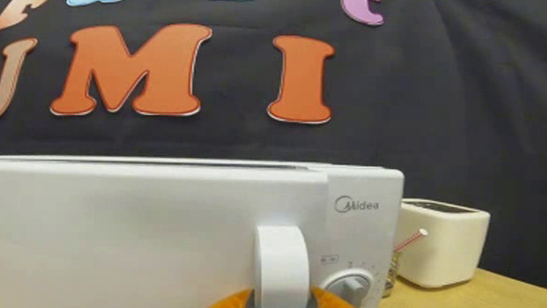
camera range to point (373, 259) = 19.0 cm.
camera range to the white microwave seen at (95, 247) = 13.9 cm.
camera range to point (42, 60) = 57.4 cm.
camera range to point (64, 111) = 58.7 cm.
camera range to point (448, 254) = 35.3 cm.
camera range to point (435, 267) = 36.1 cm.
